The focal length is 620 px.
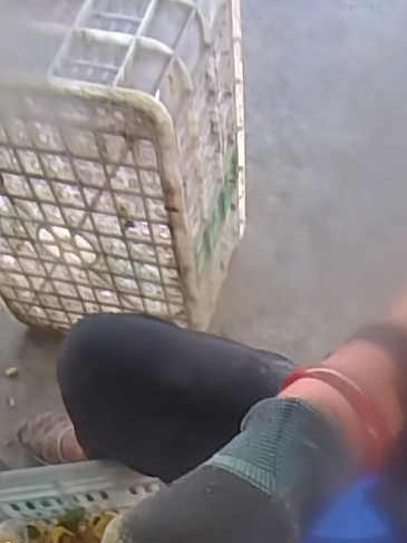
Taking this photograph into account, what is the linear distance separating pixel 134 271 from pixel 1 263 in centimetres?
22.3

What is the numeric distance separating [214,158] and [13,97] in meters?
0.29

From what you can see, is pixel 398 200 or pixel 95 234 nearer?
pixel 95 234

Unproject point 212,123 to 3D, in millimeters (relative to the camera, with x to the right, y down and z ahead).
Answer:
(15, -184, 886)

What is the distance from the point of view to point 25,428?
3.224ft

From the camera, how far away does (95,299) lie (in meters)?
1.00

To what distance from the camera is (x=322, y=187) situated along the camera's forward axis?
1490mm

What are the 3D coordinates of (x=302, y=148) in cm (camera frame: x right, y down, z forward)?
(23.2, -26.4, 151.4)

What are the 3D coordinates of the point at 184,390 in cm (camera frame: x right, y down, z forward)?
(-1.5, 9.8, 49.4)

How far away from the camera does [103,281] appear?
0.95 meters

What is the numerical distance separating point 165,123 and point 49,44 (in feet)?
0.58

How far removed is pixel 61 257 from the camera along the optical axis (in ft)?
3.06

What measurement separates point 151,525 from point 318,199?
1271 millimetres

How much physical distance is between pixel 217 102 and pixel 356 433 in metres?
0.65

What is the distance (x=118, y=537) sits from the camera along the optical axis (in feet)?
0.80

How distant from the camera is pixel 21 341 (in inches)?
44.99

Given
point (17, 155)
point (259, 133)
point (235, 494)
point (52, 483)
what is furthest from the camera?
point (259, 133)

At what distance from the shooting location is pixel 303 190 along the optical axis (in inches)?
56.89

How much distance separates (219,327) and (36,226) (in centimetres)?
36.1

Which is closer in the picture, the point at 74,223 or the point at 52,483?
the point at 52,483

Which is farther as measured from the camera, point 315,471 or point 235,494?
point 315,471

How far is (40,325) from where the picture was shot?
111.5cm

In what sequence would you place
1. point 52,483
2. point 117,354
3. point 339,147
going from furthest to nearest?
point 339,147 > point 52,483 > point 117,354
